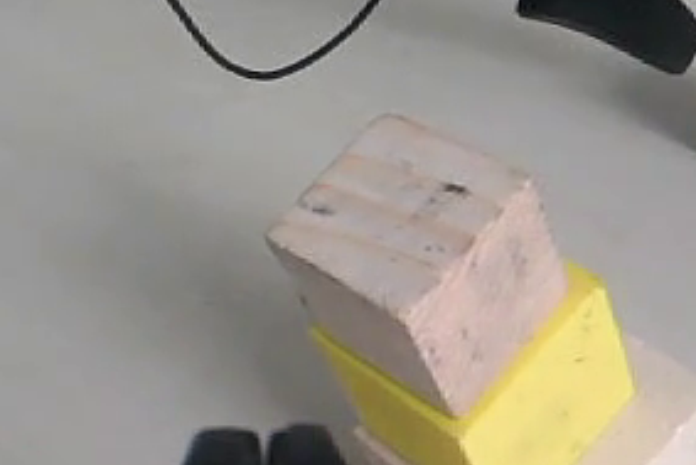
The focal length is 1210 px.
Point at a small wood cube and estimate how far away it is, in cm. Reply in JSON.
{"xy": [419, 254], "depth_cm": 29.5}
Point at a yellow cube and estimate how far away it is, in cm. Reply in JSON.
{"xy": [502, 456], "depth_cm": 33.2}
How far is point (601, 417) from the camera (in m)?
0.36
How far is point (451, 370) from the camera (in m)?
0.30
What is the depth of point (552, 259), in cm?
31.7
